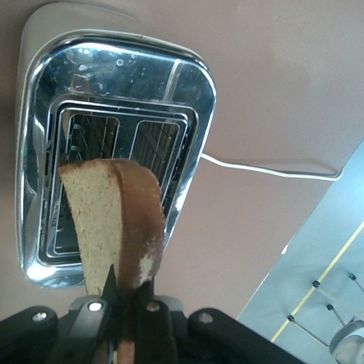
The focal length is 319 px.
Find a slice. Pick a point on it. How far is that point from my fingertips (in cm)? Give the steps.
Where the fingertips would meet: at (134, 284), depth ≈ 16.4 cm
Slice: at (111, 216), depth ≈ 14.4 cm
Ahead = object depth − fingertip depth = 14.4 − 16.4 = -2.0 cm
Right of the fingertips ≈ -0.9 cm
Down from the fingertips ≈ -3.8 cm
Total distance = √(ahead² + right² + down²) = √((-2.0)² + (-0.9)² + (-3.8)²) = 4.4 cm
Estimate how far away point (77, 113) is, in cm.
22.8
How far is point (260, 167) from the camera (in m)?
0.604
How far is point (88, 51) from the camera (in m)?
0.211
